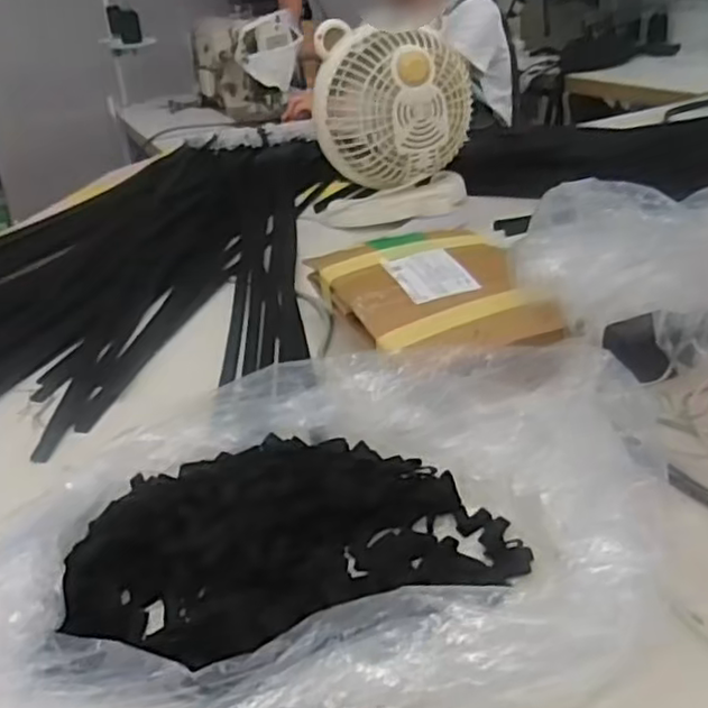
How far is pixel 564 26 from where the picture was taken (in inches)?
89.25

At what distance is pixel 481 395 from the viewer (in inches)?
22.34

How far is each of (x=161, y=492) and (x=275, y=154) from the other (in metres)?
0.870

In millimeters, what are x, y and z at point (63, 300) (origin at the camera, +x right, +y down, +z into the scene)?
(-362, -67, 896)

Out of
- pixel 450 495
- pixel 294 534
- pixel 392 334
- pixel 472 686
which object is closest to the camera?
pixel 472 686

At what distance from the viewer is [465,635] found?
0.370m

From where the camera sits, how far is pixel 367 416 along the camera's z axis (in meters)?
0.567

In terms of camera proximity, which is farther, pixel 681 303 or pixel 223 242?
pixel 223 242

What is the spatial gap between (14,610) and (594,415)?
38.4cm

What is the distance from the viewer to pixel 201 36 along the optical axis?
1.895 meters

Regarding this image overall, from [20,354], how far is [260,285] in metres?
0.282

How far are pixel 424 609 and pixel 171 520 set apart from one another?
20.0cm

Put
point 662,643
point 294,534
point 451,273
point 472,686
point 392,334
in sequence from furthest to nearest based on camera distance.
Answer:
point 451,273, point 392,334, point 294,534, point 662,643, point 472,686

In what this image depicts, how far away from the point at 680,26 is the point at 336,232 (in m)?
1.685

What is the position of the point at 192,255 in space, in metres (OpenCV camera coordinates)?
(-0.221, -0.135, 0.991)

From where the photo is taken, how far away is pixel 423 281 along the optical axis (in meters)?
0.714

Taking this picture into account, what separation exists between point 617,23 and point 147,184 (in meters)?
1.546

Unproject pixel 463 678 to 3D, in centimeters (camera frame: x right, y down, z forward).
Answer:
(5.2, 15.5, 36.0)

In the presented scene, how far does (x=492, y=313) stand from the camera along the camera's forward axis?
0.657m

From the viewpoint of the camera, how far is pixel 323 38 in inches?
38.29

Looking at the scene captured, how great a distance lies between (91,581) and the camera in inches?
18.66

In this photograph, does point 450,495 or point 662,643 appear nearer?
point 662,643

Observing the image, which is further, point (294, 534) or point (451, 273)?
point (451, 273)
